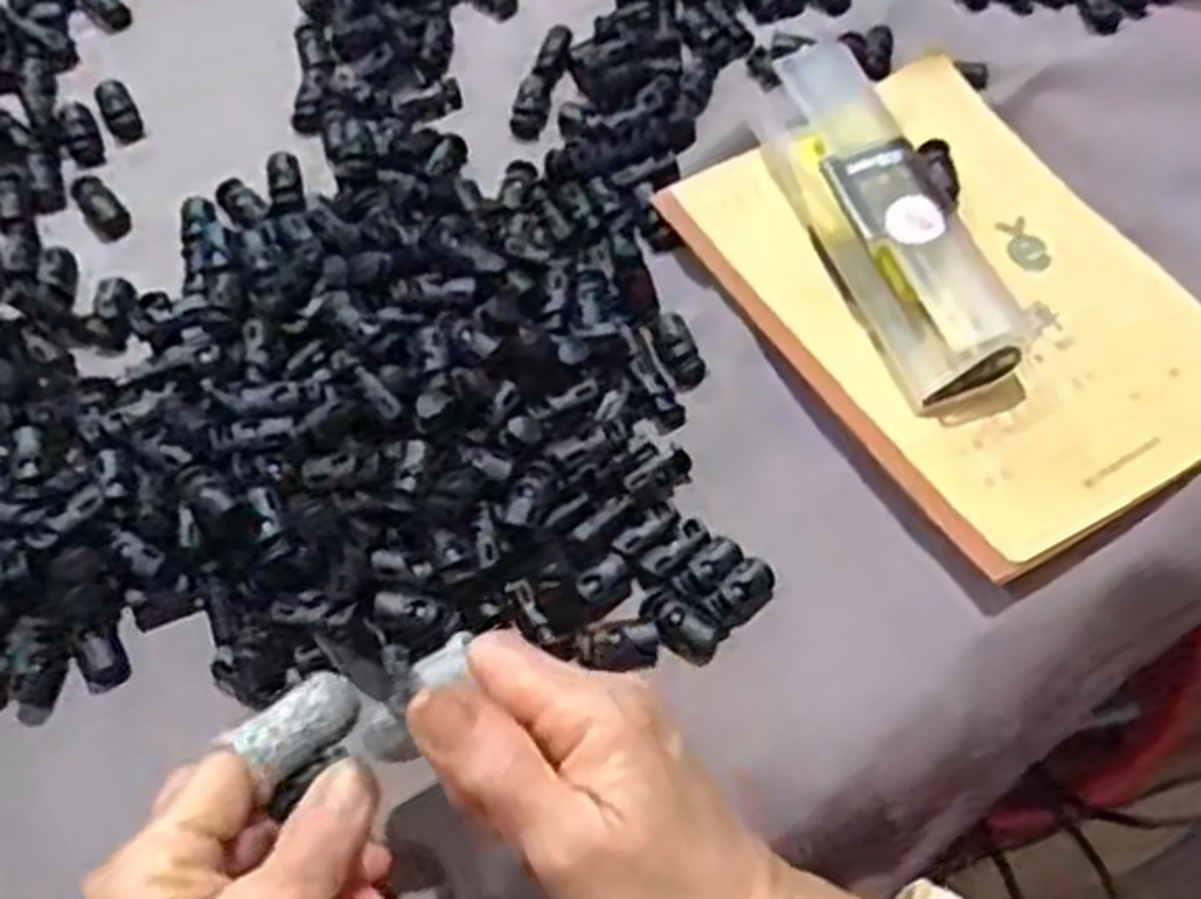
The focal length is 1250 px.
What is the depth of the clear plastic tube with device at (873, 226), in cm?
46.8
